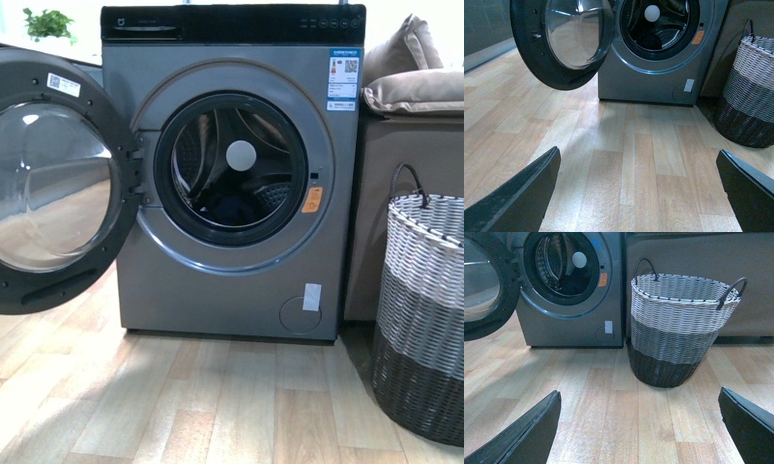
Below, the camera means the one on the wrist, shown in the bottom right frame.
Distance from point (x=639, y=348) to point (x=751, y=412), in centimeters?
75.9 cm
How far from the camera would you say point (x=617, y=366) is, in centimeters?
103.9 cm
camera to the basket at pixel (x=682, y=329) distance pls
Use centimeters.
70.1 cm
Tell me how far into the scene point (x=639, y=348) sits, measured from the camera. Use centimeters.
83.7 cm
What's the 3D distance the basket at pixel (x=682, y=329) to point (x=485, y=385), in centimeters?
95.4 cm
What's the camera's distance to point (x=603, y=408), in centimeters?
80.3 cm
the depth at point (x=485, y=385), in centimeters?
94.4 cm
